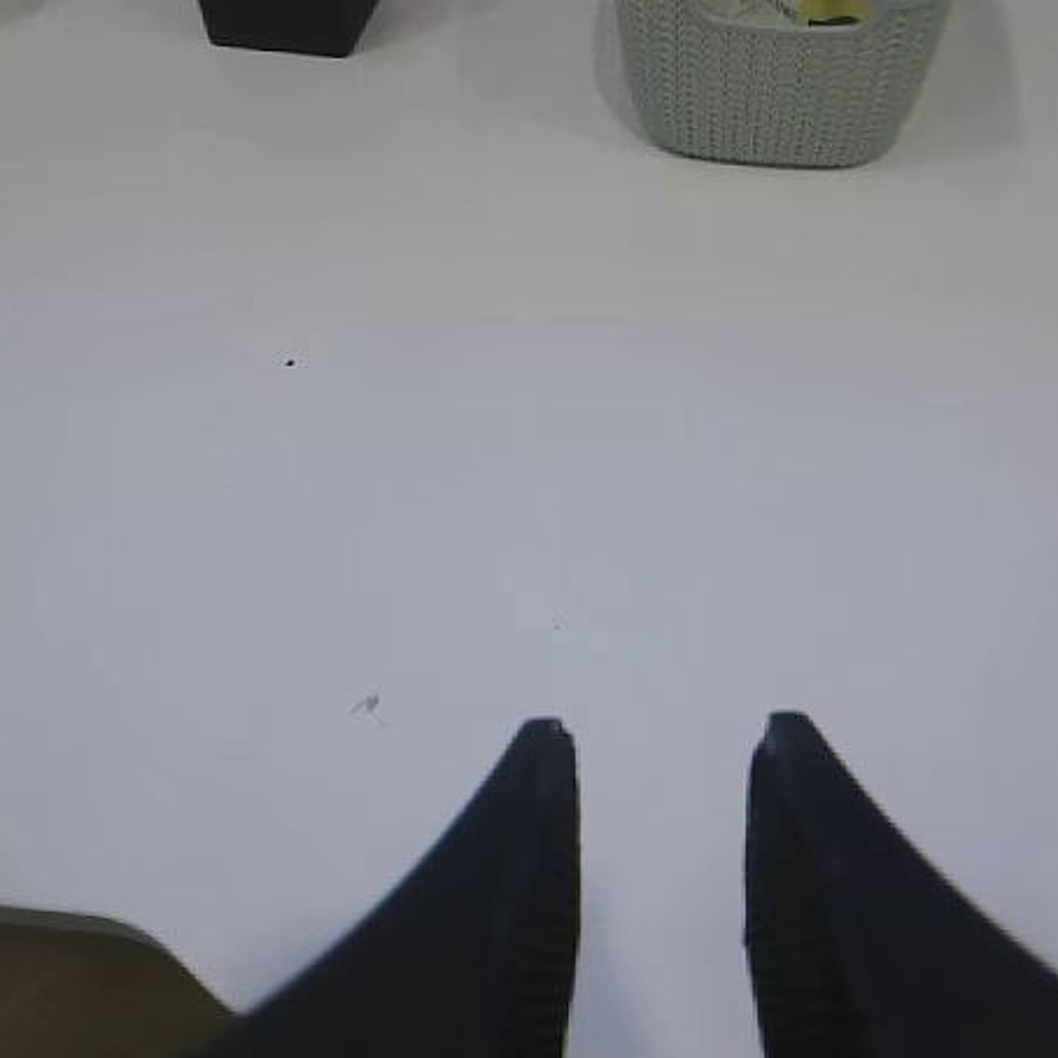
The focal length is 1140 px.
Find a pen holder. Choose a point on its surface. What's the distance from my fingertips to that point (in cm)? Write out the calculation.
Where the fingertips would meet: at (656, 749), depth ≈ 12.1 cm
Pen holder: at (728, 89), depth ≈ 50.9 cm
Forward = object depth − fingertip depth = 50.9 − 12.1 = 38.8 cm
Right of the fingertips ≈ 2.8 cm
Down from the fingertips ≈ -21.2 cm
Total distance = √(forward² + right² + down²) = √(38.8² + 2.8² + (-21.2)²) = 44.3 cm
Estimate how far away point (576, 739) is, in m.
0.363
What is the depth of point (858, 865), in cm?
8.7
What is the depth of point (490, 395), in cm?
45.1
